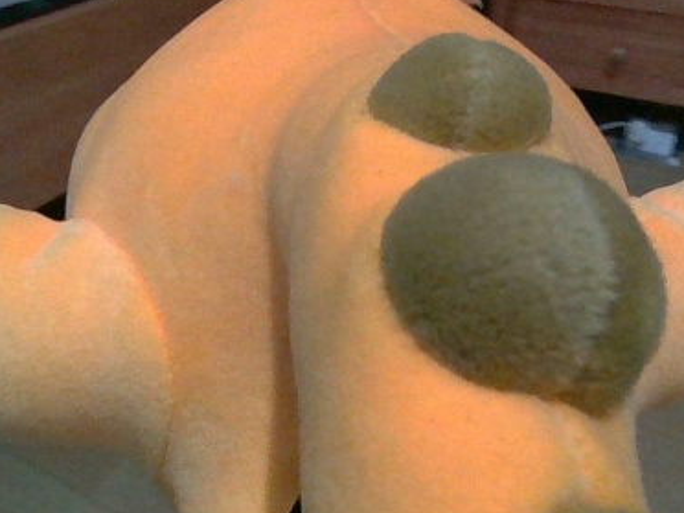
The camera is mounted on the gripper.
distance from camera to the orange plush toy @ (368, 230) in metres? Looks like 0.069 metres.
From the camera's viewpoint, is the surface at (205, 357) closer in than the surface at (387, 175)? no
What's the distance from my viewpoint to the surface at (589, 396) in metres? Its depth is about 0.062 metres.
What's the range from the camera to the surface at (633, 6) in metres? I'd say 1.262 metres.
